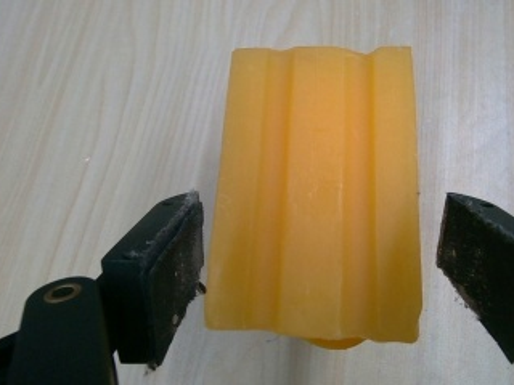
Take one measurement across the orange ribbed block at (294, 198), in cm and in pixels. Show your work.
Real span: about 6.9 cm
Edge pixels: (217, 198), (418, 198)
Span in the image = 418 - 217 = 201 px
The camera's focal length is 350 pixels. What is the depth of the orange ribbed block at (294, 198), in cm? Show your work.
Distance = focal length * real span / span in the image = 350 * 6.9 / 201 = 12.0 cm
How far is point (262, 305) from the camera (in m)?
0.11
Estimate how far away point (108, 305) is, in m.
0.07
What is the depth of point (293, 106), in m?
0.13
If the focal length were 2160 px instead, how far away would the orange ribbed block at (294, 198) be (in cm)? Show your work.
Distance = focal length * real span / span in the image = 2160 * 6.9 / 201 = 74.1 cm
